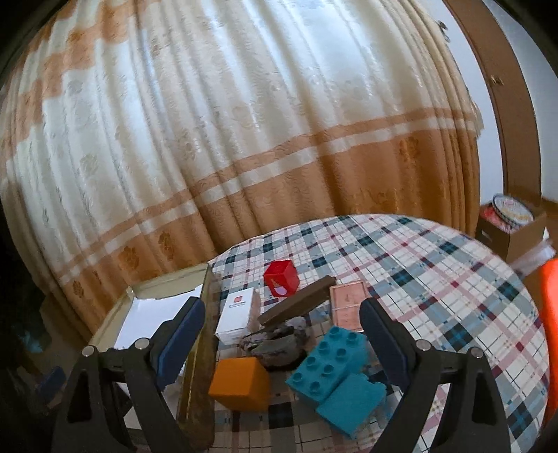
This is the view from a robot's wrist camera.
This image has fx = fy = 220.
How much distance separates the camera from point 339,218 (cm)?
Roughly 42.9 cm
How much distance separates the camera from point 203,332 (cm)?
Roughly 21.3 cm
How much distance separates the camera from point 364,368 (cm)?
Roughly 15.0 cm
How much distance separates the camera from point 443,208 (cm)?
Roughly 53.1 cm
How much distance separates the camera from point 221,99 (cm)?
Roughly 40.3 cm
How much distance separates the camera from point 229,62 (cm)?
Roughly 37.6 cm
